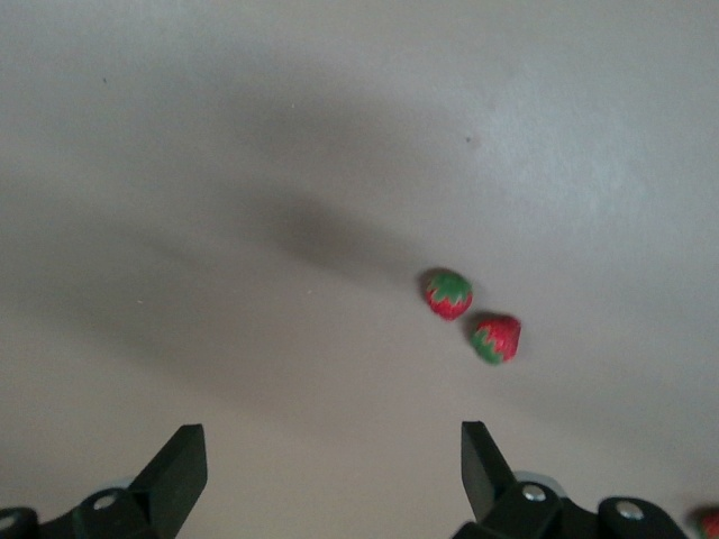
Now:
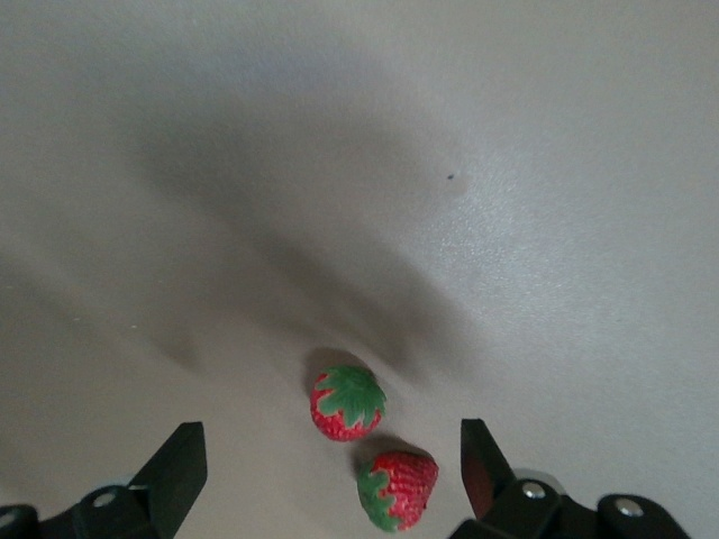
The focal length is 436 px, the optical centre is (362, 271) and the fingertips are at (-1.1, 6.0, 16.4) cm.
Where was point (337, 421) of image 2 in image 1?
[446, 304]
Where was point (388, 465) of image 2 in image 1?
[486, 324]
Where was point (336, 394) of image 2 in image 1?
[441, 289]
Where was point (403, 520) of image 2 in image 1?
[505, 353]
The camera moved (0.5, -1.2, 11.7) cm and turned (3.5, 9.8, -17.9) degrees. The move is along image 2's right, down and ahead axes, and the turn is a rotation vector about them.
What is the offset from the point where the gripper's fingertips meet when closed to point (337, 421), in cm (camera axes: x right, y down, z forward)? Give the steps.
Match in image 1: (446, 304)
Lens distortion: small
Without the rotation = (446, 304) rotated by (-3.5, -9.8, 17.9) degrees = (354, 342)
Disparity in y = 342 − 421 = -79 px
Pixels from centre = 342 − 271 = 71 px
Depth = (focal length × move down − pixels from centre × move ahead) / disparity = (436 × (-1.2) − 71 × 11.7) / (-79) = (-523.2 − 830.7) / (-79) = -1353.9 / (-79) = 17.1 cm
Right of the camera = (x − centre x) × depth / focal length = (337 − 362) × 17.1 / 436 = -1.0 cm
Down from the camera = (y − centre y) × depth / focal length = (421 − 271) × 17.1 / 436 = 5.9 cm
Offset = (right, down, depth) − fingertips = (-1.0, 5.9, 17.1) − (-1.1, 6.0, 16.4) = (0.1, -0.1, 0.7) cm
Between the fingers? maybe
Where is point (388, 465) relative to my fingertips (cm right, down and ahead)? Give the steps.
Match in image 1: (486, 324)
Lens distortion: small
Without the rotation = (486, 324) rotated by (-3.5, -9.8, 17.9) degrees = (385, 373)
Disparity in y = 373 − 465 = -92 px
Pixels from centre = 373 − 271 = 102 px
Depth = (focal length × move down − pixels from centre × move ahead) / disparity = (436 × (-1.2) − 102 × 11.7) / (-92) = (-523.2 − 1193.4) / (-92) = -1716.6 / (-92) = 18.7 cm
Right of the camera = (x − centre x) × depth / focal length = (388 − 362) × 18.7 / 436 = 1.1 cm
Down from the camera = (y − centre y) × depth / focal length = (465 − 271) × 18.7 / 436 = 8.3 cm
Offset = (right, down, depth) − fingertips = (1.1, 8.3, 18.7) − (-1.1, 6.0, 16.4) = (2.2, 2.3, 2.3) cm
Between the fingers? no
